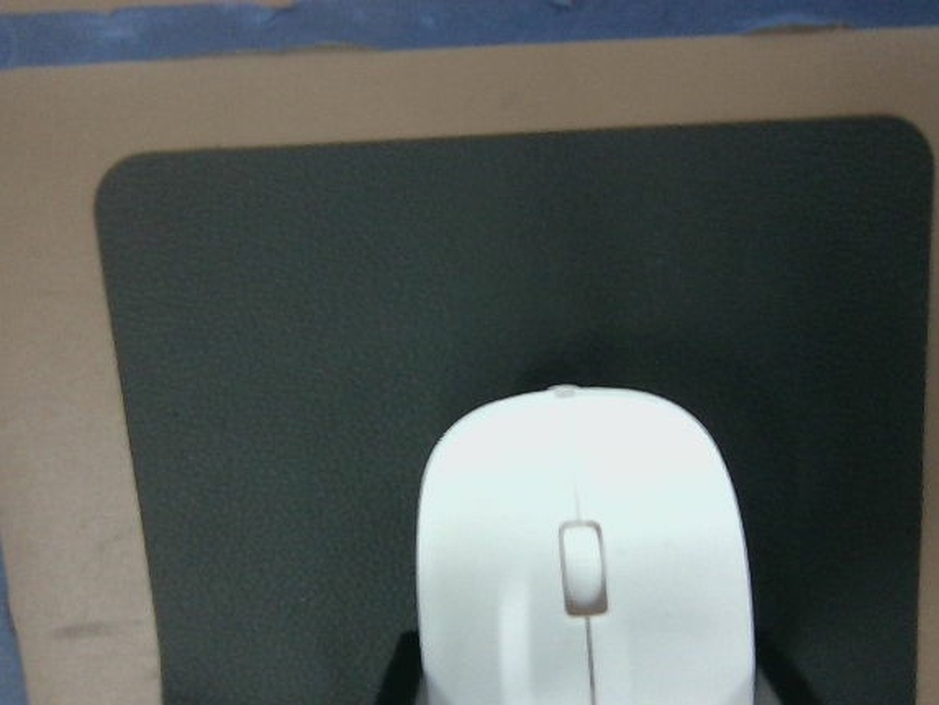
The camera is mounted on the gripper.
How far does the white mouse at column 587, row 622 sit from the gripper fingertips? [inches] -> 1.3 inches.
